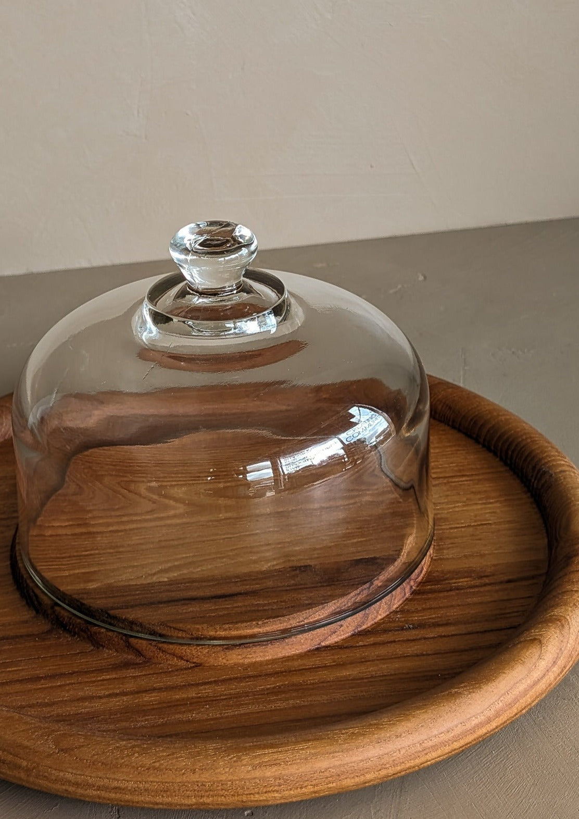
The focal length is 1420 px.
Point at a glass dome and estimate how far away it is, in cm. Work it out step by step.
Position in the image: (223, 450)
Endpoints: (20, 470), (426, 431)
Span in the image = √((426 − 20)² + (470 − 431)²) = 408 px
Physical span ≈ 18.2 cm
Distance from the camera = focal length × physical span ÷ span in the image = 1420 × 18.2 ÷ 408 = 63.3 cm
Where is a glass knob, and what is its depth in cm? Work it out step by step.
Position in the image: (213, 255)
Endpoints: (171, 255), (254, 256)
Span in the image = √((254 − 171)² + (256 − 255)²) = 83 px
Physical span ≈ 3.7 cm
Distance from the camera = focal length × physical span ÷ span in the image = 1420 × 3.7 ÷ 83 = 63.3 cm
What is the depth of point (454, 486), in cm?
71.4
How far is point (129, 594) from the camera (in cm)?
62.2
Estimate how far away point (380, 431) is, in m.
0.644
